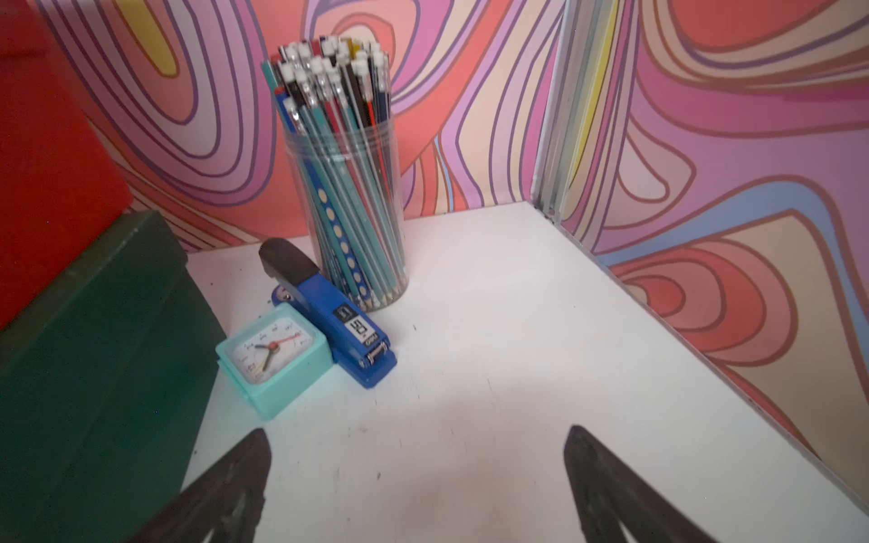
**How much do the fingers need to go left or right to get in line with the blue stapler at x=339, y=314 in millimeters? Number only. Count left as positive.**
62

**Distance from the jaw tips to the mint alarm clock at x=272, y=358 along the approach axis in millimeters? Number only.**
103

**Measure the sideways offset of the mint alarm clock at x=272, y=358 from the jaws. Answer in millimeters. Number only. Use signs: + is left.**
106

**What distance along the pointing axis separates the jaws from the blue stapler at x=339, y=314 in millimeters? Number only.**
126

